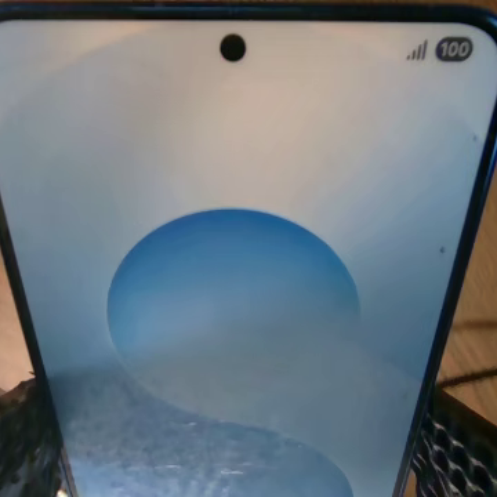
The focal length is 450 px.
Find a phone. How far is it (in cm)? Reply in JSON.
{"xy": [238, 151], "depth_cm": 6.7}
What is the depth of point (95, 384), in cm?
8.5
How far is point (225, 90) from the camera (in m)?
0.064
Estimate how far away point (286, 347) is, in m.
0.082
